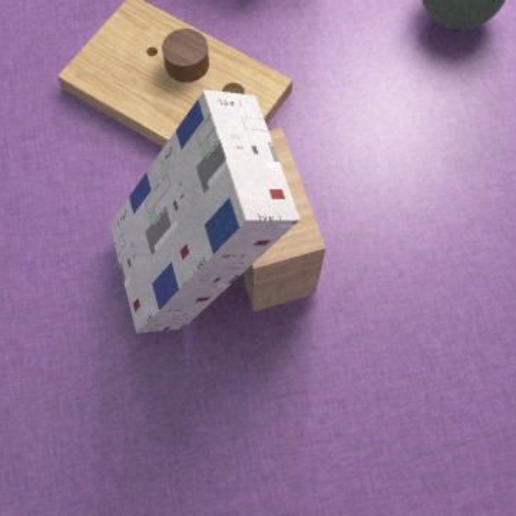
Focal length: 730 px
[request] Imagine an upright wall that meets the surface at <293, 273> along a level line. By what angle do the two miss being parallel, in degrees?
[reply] 0°
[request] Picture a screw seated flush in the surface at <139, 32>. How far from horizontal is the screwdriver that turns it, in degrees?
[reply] 90°
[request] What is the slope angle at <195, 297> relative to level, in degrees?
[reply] 90°
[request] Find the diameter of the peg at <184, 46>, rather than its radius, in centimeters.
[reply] 3.3 centimeters
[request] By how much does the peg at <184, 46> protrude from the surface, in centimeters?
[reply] 2.0 centimeters
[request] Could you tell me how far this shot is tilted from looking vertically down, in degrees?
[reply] 22°
